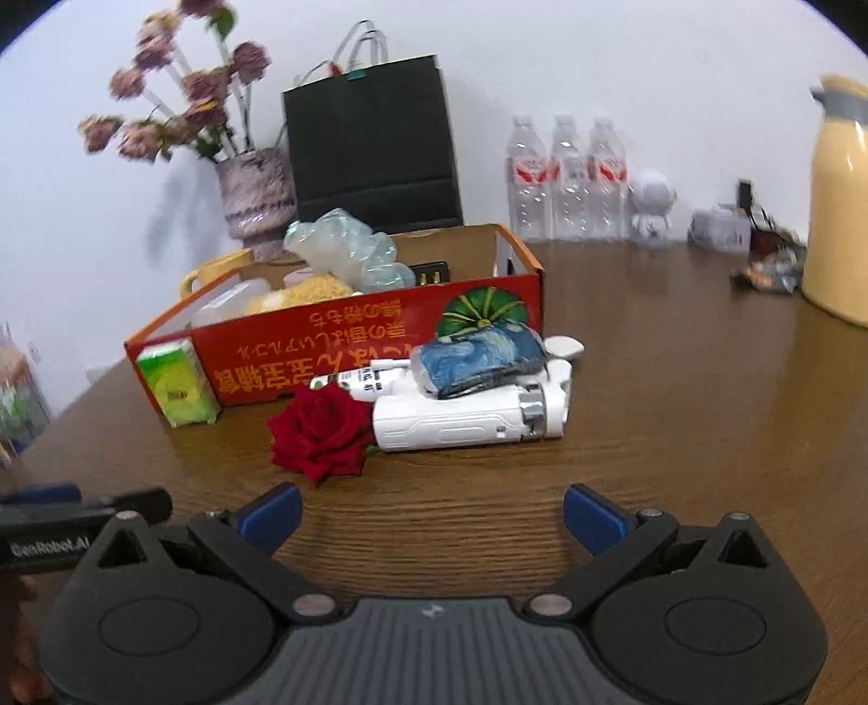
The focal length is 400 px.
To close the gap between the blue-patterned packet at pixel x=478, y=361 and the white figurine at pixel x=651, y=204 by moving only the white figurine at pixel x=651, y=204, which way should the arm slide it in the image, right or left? left
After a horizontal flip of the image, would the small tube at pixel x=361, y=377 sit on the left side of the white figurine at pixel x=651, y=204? no
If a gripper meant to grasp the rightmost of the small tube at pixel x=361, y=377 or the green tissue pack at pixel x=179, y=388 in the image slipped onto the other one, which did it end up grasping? the green tissue pack
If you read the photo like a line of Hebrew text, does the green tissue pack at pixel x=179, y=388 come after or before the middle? after
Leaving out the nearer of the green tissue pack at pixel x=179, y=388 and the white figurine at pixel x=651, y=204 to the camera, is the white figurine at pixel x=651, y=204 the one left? yes
